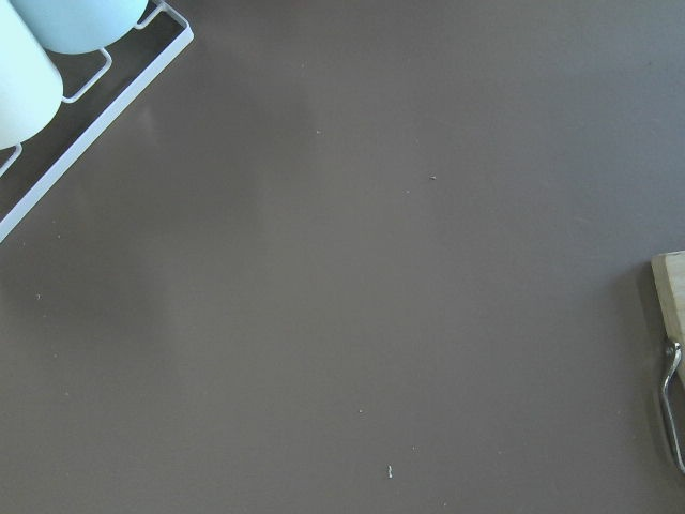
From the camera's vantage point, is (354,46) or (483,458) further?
(354,46)

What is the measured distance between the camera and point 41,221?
1.132ft

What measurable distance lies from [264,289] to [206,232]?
0.06m

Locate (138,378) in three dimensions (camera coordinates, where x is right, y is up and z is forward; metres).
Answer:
(-0.138, -0.080, 0.335)

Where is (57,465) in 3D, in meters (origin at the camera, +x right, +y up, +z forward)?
(-0.188, -0.135, 0.325)

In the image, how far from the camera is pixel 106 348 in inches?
13.25

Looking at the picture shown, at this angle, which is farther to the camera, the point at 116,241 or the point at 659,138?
the point at 659,138

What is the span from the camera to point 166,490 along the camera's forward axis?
0.33 m

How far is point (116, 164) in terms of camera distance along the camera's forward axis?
1.158 feet

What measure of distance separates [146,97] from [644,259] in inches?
15.06

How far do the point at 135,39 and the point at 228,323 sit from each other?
21.7 centimetres

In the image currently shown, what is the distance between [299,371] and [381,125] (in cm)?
18.6

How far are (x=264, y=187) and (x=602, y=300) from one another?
0.840 feet

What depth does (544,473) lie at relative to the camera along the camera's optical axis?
1.120 feet

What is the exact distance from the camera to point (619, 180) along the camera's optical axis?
14.64 inches

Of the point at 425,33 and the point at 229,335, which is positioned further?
the point at 425,33

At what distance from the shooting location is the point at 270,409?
33.7 centimetres

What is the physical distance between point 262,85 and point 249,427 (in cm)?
24.3

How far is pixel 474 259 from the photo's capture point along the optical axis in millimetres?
358

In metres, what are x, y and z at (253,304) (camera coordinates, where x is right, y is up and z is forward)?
(-0.062, -0.031, 0.346)

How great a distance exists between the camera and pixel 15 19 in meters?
0.24
